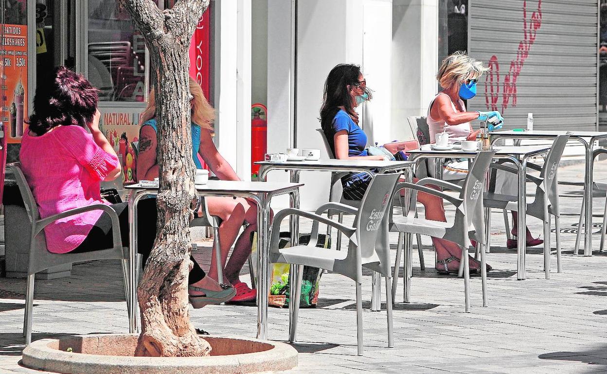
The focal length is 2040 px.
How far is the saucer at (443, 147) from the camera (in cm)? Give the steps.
Edge pixels: (430, 146), (453, 146)
Physical size: about 18.3 cm
Size in the image = 453 - 430 = 23 px
Distance = focal length * physical size / size in the image = 2040 * 18.3 / 23 = 1623.1 cm
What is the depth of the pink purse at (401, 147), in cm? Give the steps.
Edge pixels: (384, 147), (419, 142)
Physical size: about 34.2 cm
Size in the image = sqrt((419 - 384)^2 + (147 - 142)^2) = 35 px
Distance = focal length * physical size / size in the image = 2040 * 34.2 / 35 = 1993.4 cm
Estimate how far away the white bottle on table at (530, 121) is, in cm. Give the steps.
Edge pixels: (530, 112), (529, 130)
Physical size: about 19.2 cm
Size in the image = sqrt((530 - 529)^2 + (130 - 112)^2) = 18 px
Distance = focal length * physical size / size in the image = 2040 * 19.2 / 18 = 2176.0 cm
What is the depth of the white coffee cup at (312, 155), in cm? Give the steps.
Edge pixels: (302, 154), (320, 154)
Physical size: about 12.8 cm
Size in the image = 320 - 302 = 18 px
Distance = focal length * physical size / size in the image = 2040 * 12.8 / 18 = 1450.7 cm
